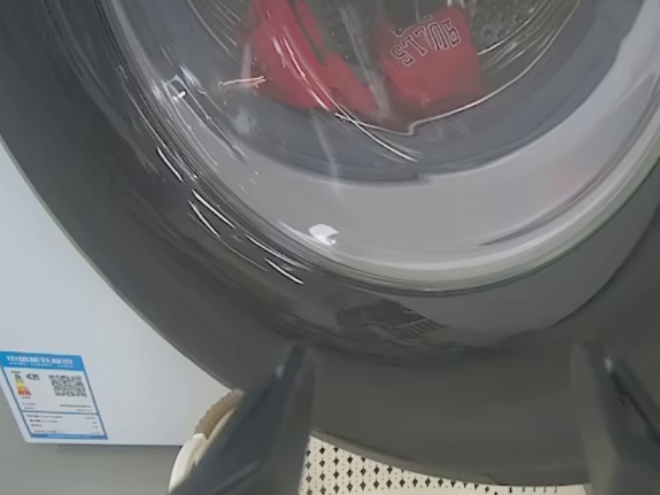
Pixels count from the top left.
What's nearer the camera in this picture, the point at (12, 467) or the point at (75, 274)?
A. the point at (75, 274)
B. the point at (12, 467)
A
how far is the point at (11, 213) from the point at (12, 467) in real life
A. 152 mm
B. 247 mm
B
What's the distance to the point at (67, 425) from the camera position?
A. 596 mm
B. 925 mm
A
How far from the camera would you say the point at (11, 213) is?
A. 343 mm
B. 243 mm
C. 483 mm
C
Quick check: how far is the point at (75, 274) from the point at (67, 425)?
A. 113 mm
B. 165 mm
C. 77 mm
B
